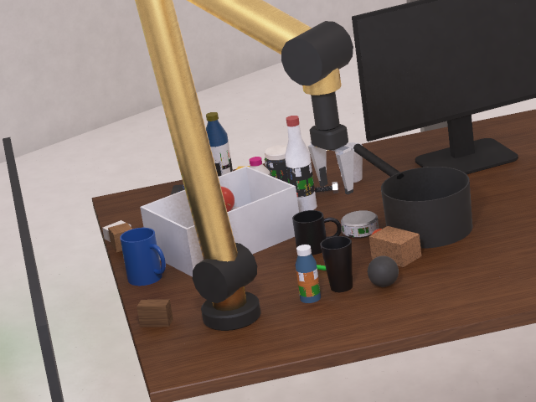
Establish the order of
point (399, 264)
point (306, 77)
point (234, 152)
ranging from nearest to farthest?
point (306, 77), point (399, 264), point (234, 152)

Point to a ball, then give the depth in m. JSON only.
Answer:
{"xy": [383, 271], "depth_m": 3.734}

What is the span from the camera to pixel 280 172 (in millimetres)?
4267

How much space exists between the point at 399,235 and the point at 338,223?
168 mm

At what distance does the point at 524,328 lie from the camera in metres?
5.40

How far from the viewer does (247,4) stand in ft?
10.96

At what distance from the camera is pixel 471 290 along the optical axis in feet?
12.15

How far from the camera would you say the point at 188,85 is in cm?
354.3

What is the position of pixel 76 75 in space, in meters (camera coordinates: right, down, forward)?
(-0.812, -0.531, 7.482)

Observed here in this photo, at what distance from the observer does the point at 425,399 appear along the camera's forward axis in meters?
5.09

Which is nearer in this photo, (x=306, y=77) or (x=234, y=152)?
(x=306, y=77)

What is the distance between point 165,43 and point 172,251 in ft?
2.13

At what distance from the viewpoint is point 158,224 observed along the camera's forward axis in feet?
13.14

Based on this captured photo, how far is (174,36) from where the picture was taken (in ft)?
11.51

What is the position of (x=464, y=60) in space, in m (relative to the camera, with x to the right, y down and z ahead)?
(0.476, -0.340, 4.271)

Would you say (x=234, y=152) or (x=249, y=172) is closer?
(x=249, y=172)

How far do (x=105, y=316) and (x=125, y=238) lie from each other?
6.404ft

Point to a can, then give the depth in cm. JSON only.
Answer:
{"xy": [359, 224], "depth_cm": 401.0}

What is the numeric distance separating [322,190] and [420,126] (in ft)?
0.94
